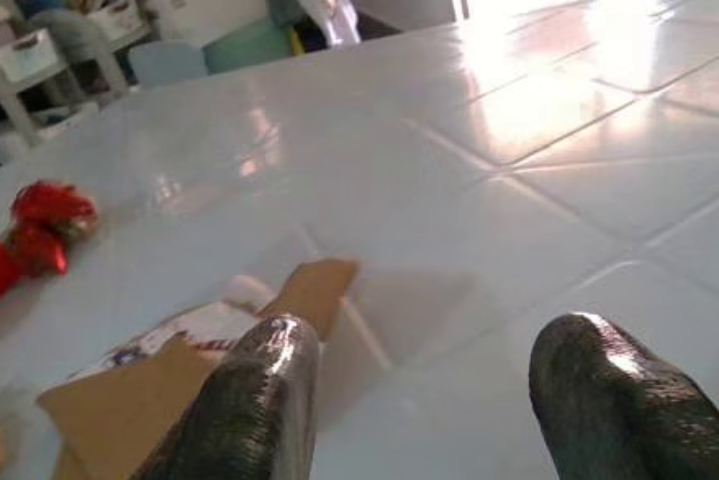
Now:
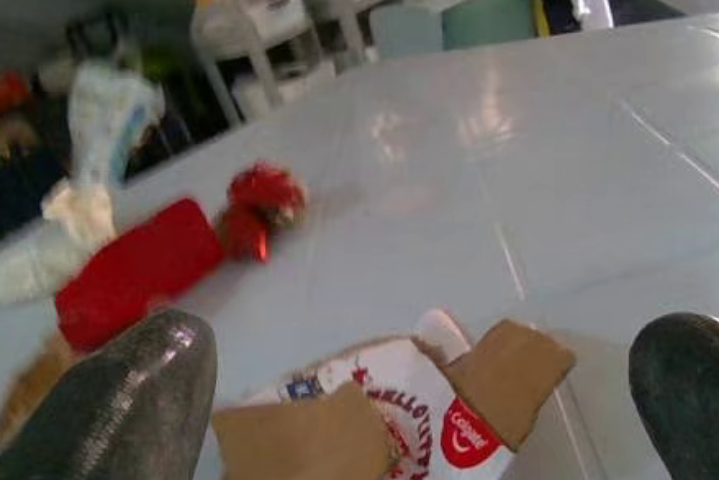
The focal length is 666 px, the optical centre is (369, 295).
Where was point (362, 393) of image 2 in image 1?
[186, 347]
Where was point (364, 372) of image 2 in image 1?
[184, 333]
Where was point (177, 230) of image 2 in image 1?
out of view
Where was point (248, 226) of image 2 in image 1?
[40, 240]
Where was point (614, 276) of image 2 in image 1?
[386, 224]
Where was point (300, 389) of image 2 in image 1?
[125, 357]
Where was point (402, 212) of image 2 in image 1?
[194, 209]
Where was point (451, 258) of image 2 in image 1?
[247, 236]
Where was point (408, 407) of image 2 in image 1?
[229, 347]
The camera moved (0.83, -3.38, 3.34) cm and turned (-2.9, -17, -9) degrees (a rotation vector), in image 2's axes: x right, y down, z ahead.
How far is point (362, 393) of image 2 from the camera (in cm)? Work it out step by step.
Same point in image 1: (186, 347)
Lens distortion: small
Corrected for the turn = (186, 347) rotated by (2.9, 17, 9) degrees = (384, 299)
Disparity in y = 299 - 393 = -94 px
Pixels from centre = 299 - 295 = 4 px
Depth = (focal length * move down - pixels from centre * move ahead) / disparity = (666 * (-3.38) - 4 * 3.34) / (-94) = (-2251.08 - 13.36) / (-94) = -2264.44 / (-94) = 24.1 cm
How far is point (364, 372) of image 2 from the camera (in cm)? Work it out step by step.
Same point in image 1: (184, 333)
Lens distortion: small
Corrected for the turn = (184, 333) rotated by (2.9, 17, 9) degrees = (385, 285)
Disparity in y = 285 - 372 = -87 px
Pixels from centre = 285 - 295 = -10 px
Depth = (focal length * move down - pixels from centre * move ahead) / disparity = (666 * (-3.38) - (-10) * 3.34) / (-87) = (-2251.08 - (-33.4)) / (-87) = -2217.68 / (-87) = 25.5 cm
